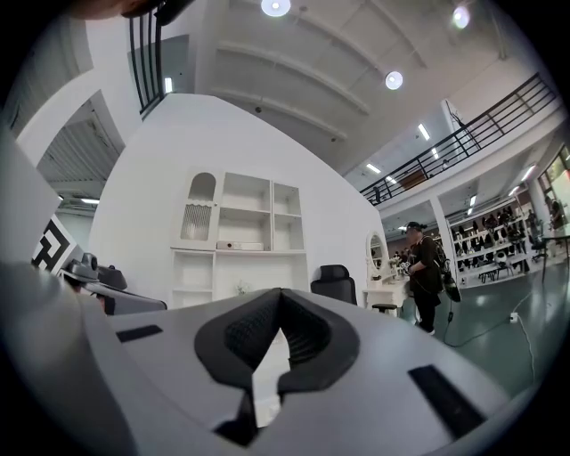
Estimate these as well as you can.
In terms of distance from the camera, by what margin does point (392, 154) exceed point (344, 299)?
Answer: It's 277.9 centimeters farther away.
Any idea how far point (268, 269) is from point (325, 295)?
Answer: Approximately 60.6 centimeters.
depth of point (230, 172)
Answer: Its depth is about 101.0 centimeters.
